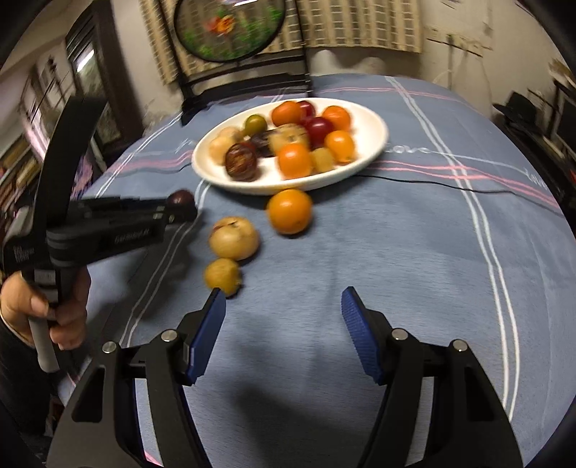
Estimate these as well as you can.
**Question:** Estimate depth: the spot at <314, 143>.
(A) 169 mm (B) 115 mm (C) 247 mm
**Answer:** (C) 247 mm

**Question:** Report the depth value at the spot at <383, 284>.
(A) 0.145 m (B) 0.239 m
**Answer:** (A) 0.145 m

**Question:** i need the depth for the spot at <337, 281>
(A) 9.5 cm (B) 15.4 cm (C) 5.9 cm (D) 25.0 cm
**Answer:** (B) 15.4 cm

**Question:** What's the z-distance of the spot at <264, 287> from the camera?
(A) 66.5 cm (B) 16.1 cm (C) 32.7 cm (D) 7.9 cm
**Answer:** (B) 16.1 cm

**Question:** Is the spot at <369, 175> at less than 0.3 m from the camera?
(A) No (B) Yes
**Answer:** (B) Yes

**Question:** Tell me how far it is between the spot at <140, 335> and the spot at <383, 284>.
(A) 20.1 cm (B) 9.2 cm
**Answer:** (A) 20.1 cm

